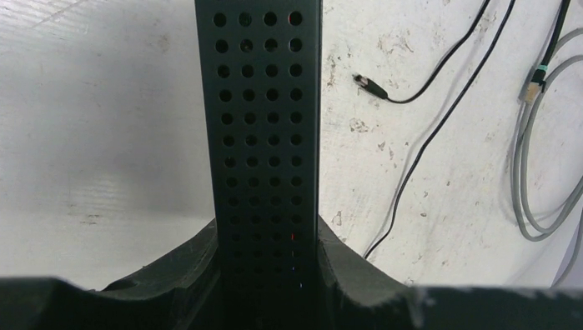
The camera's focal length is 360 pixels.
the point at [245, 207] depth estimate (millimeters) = 85
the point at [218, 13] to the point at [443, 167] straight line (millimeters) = 347
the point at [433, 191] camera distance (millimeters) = 374
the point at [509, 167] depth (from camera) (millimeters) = 455
